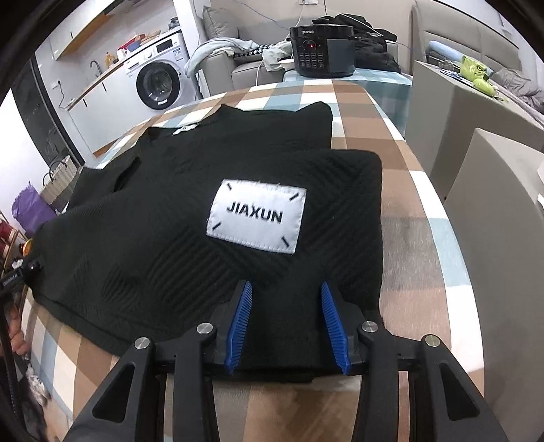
The range from the camera to the black SUPOR cooker at x=322, y=51 is sixty-seven centimetres.
Of point x=319, y=269 and the sweater at x=169, y=239, the camera is farther from the sweater at x=169, y=239.
Of point x=371, y=233 and point x=348, y=126, the one nearer the lens is point x=371, y=233.
Point x=248, y=114 and the sweater at x=169, y=239 are twenty-nine centimetres apart.
When point x=444, y=224 and point x=384, y=146 are compared by camera distance, the farther is point x=384, y=146.
